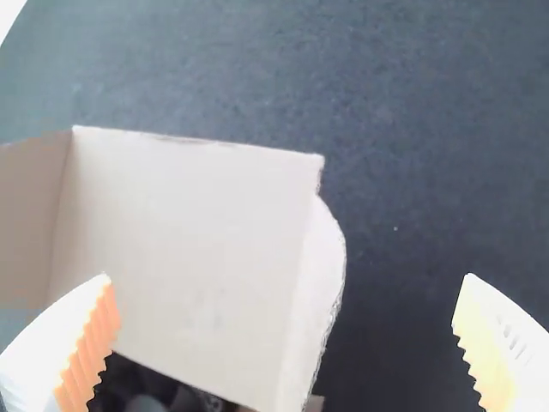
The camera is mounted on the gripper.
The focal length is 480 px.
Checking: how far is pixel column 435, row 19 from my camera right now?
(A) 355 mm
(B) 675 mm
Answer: A
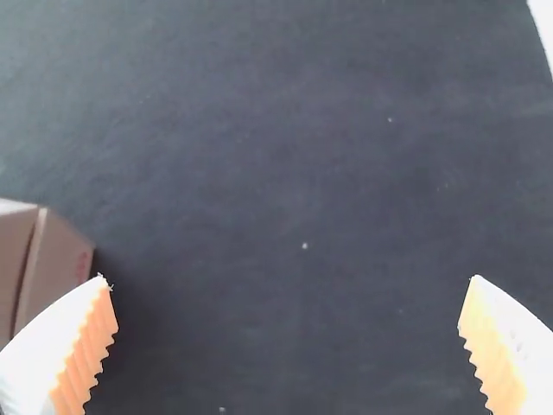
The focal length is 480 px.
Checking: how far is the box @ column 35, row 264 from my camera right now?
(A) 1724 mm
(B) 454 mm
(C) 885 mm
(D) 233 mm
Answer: D
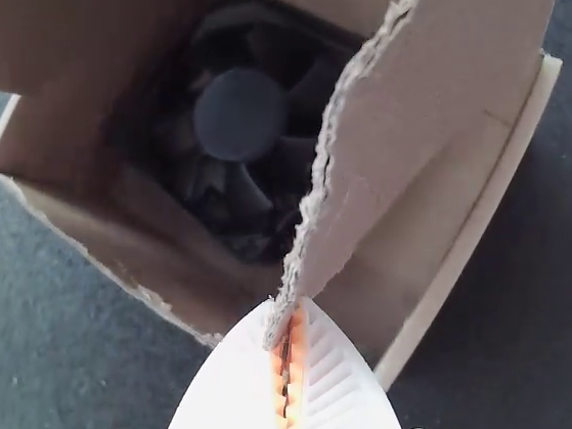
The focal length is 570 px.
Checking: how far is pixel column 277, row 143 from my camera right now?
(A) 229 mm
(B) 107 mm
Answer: A
